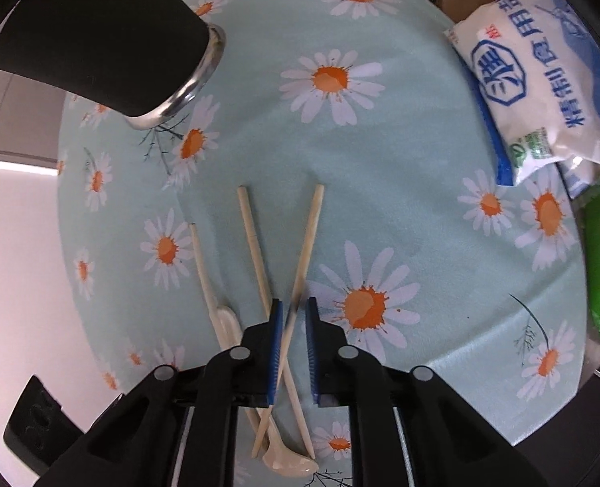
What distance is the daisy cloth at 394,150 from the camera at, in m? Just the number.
0.116
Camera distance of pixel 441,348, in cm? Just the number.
11.1
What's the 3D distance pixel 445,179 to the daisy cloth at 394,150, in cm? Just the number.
3.2
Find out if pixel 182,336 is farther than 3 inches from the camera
Yep
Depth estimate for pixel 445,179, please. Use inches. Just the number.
4.3
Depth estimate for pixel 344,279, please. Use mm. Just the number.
125
